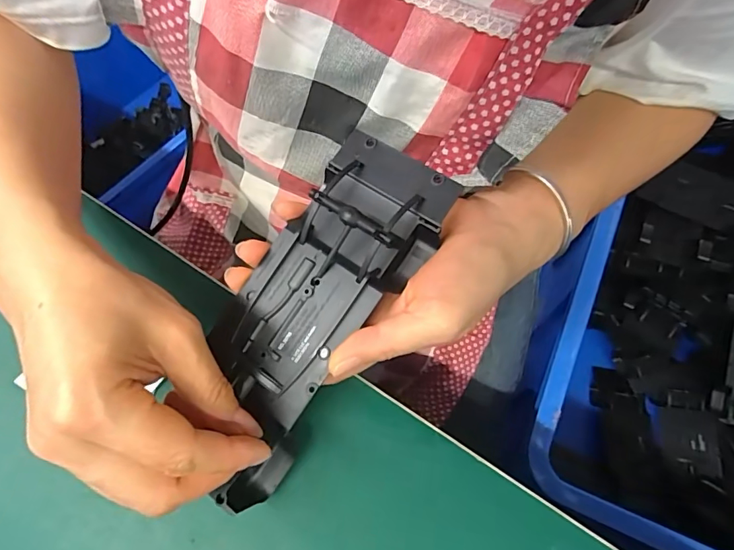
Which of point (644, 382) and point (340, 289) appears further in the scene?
point (644, 382)

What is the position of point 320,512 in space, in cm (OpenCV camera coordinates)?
(-2.5, 12.4, 24.6)

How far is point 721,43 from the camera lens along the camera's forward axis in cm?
26.5

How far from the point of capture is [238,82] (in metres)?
0.242

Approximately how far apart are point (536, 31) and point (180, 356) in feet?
0.689

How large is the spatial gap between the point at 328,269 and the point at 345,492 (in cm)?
11.9

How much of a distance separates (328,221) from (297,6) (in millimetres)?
102

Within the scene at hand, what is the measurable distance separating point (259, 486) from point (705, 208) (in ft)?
2.176

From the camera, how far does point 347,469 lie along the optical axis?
0.255 meters

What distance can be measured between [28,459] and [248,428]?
0.474 feet

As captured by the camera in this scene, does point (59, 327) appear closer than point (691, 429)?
Yes

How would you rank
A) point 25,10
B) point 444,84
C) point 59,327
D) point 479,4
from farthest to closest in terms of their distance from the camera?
point 25,10, point 444,84, point 479,4, point 59,327

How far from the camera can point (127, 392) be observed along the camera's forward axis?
0.167 m

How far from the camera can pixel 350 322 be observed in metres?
0.231

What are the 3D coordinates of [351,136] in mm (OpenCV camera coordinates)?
(-8, -76, 261)

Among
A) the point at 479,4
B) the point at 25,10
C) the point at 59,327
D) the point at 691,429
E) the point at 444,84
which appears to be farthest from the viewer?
the point at 691,429

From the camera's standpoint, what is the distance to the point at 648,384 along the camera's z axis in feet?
2.278

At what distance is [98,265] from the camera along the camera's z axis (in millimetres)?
193

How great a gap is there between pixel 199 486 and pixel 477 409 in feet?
1.016

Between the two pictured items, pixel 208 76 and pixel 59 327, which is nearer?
pixel 59 327

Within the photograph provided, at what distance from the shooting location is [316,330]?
0.235m

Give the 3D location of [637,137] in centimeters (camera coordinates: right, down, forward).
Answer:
(16.3, -8.3, 28.8)

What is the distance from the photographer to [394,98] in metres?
0.237
